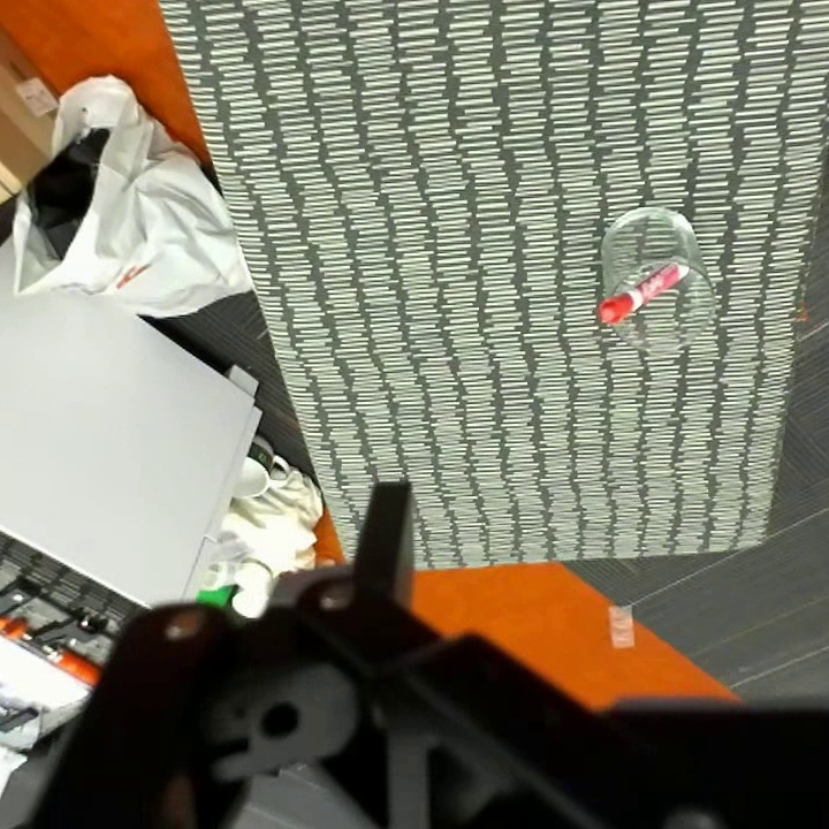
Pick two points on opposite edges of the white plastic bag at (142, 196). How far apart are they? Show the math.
True size ≈ 26.4 cm
Edges: (124, 305), (155, 120)
Size in pixels = √((155 − 124)² + (305 − 120)²) = 188 px
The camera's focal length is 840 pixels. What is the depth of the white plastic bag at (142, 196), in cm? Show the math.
Depth = focal length × true size ÷ size in pixels = 840 × 26.4 ÷ 188 = 118.0 cm
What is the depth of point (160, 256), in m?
1.17
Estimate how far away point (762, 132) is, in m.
0.62
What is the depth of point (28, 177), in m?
1.09
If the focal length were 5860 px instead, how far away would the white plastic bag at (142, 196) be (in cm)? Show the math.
Depth = focal length × true size ÷ size in pixels = 5860 × 26.4 ÷ 188 = 822.9 cm
